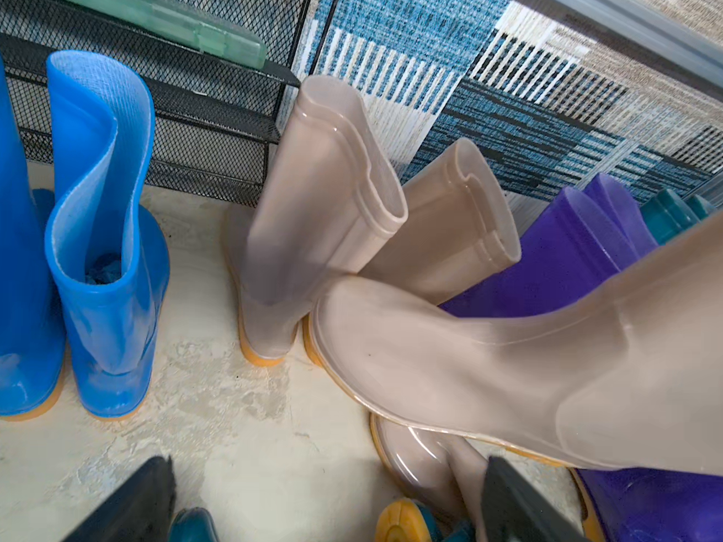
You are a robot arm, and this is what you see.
Input: In this picture, how far from the camera is the paper-stuffed beige boot @ x=331, y=211?
Output: 11.7 inches
